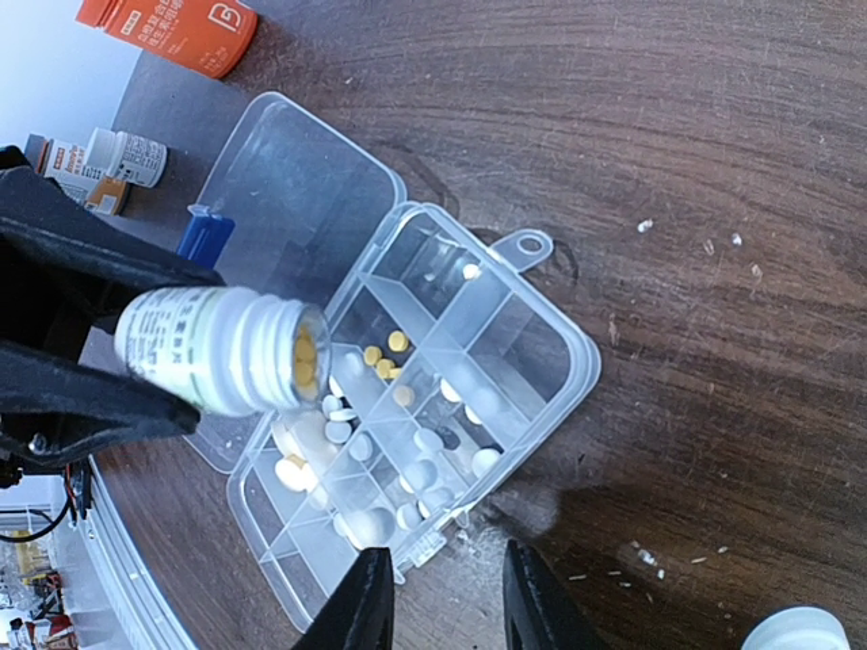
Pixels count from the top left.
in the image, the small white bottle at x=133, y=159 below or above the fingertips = above
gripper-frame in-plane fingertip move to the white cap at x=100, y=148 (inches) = 9.2 to the left, 3.9 up
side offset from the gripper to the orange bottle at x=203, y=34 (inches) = 5.5 to the left
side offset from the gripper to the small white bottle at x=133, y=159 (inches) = 8.6 to the left
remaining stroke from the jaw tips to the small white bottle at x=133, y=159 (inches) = 8.6
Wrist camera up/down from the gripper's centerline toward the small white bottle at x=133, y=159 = up
